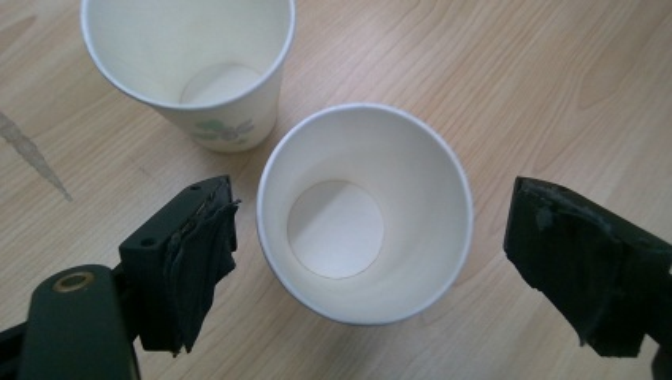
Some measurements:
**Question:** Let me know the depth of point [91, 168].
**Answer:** 180mm.

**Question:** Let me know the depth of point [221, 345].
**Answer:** 170mm.

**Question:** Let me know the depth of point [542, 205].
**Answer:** 81mm.

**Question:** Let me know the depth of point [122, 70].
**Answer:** 127mm.

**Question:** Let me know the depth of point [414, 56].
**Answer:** 218mm.

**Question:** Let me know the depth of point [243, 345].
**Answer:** 171mm.

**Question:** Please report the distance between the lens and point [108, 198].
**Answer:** 178mm.

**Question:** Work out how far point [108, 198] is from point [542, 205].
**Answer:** 193mm.

